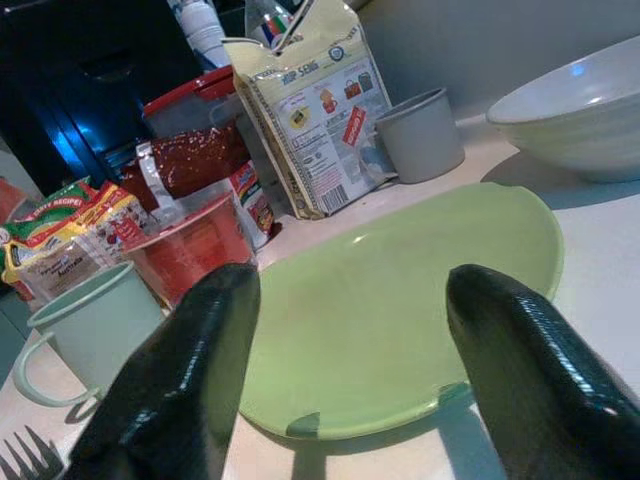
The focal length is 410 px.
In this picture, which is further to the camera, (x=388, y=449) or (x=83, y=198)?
(x=83, y=198)

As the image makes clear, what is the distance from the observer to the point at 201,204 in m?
0.505

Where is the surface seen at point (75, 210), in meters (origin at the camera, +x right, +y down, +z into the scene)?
(-0.316, -0.037, 0.511)

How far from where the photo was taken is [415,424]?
6.53 inches

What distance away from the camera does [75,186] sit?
1.754 ft

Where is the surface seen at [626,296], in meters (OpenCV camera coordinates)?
(0.136, 0.025, 0.179)

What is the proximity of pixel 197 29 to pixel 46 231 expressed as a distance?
389 millimetres

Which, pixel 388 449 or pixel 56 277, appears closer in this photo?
pixel 388 449

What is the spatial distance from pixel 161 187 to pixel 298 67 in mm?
219

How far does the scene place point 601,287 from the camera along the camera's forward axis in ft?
0.625

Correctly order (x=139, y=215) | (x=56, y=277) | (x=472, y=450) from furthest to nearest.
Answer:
(x=139, y=215) → (x=56, y=277) → (x=472, y=450)

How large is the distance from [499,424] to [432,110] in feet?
1.318

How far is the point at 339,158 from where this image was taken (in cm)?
48.9

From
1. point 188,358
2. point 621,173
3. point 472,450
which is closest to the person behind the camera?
point 188,358

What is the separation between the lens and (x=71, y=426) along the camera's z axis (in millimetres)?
300

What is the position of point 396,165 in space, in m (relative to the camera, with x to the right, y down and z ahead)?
(0.086, -0.087, 0.476)

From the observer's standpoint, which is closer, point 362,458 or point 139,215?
point 362,458

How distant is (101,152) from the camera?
578 millimetres

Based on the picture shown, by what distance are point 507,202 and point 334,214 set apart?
0.841 ft

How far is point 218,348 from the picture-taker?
0.068m

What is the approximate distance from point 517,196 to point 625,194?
0.062 m

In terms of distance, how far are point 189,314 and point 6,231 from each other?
553 mm

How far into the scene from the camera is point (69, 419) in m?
0.311
